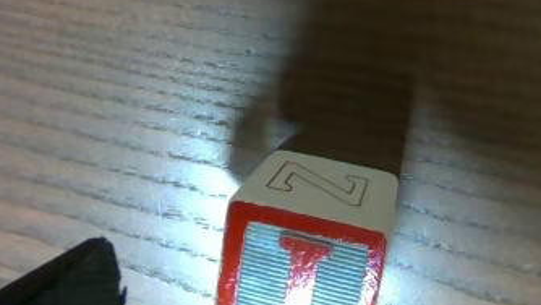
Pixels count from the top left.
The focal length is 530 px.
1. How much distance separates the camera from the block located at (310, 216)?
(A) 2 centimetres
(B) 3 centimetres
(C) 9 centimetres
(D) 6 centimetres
(C)
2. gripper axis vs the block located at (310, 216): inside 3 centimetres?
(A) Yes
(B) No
(A)
